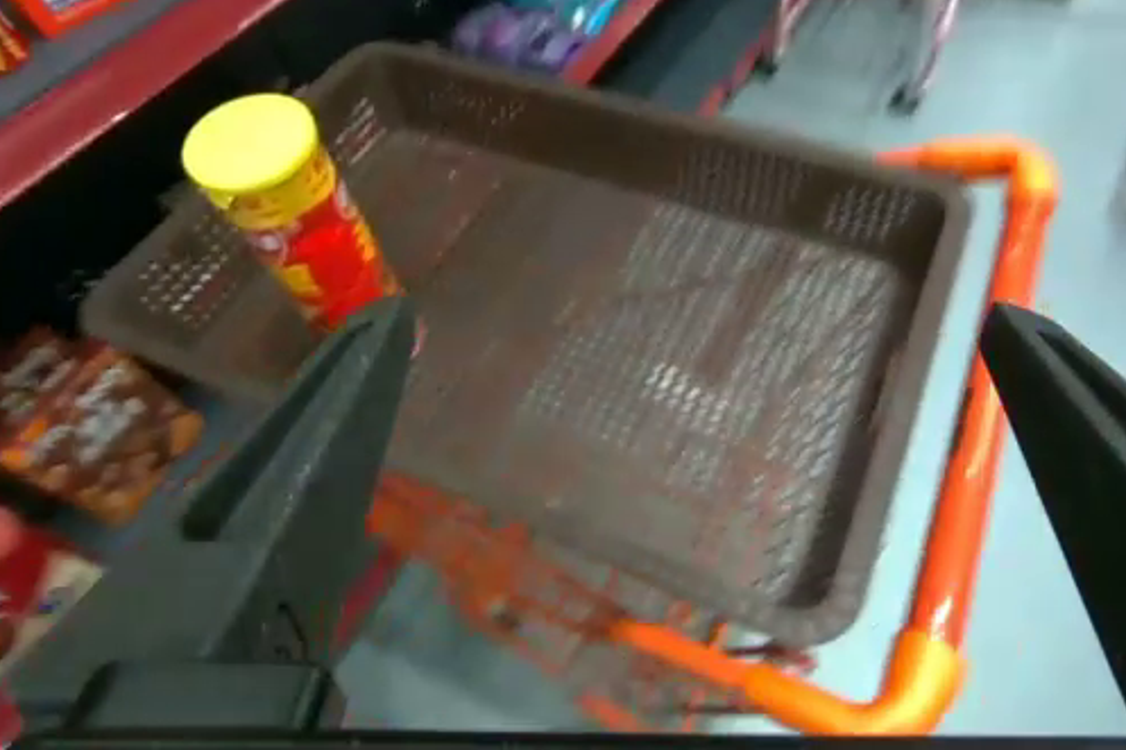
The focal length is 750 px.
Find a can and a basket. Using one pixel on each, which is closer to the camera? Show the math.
Can: at (259, 164), depth ≈ 39.3 cm
Basket: at (678, 273), depth ≈ 59.4 cm
Compare the depths: 39.3 < 59.4
Closer: can
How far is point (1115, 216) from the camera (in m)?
1.566
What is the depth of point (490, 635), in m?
1.101
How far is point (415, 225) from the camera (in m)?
0.621
